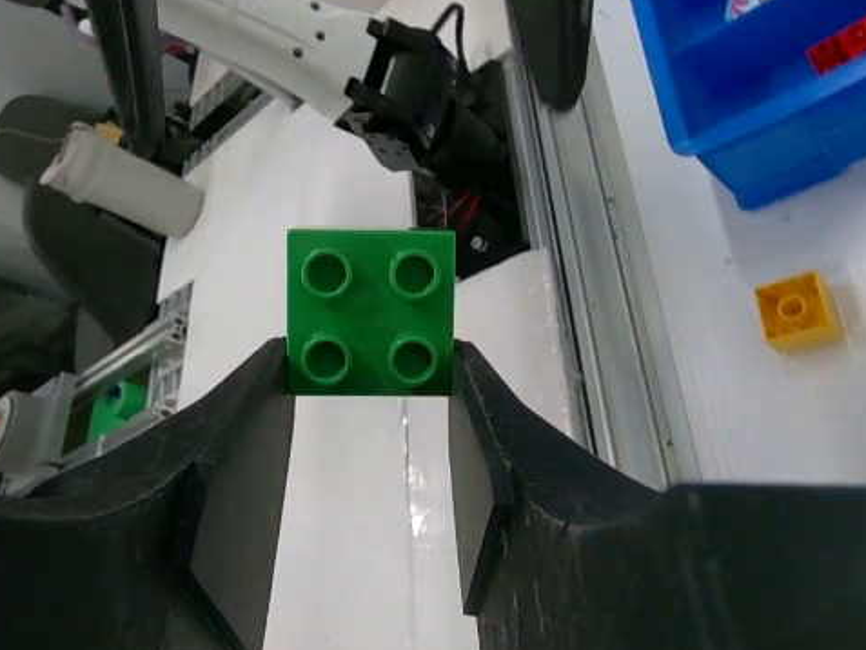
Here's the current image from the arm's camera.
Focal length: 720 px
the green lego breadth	3.0 centimetres
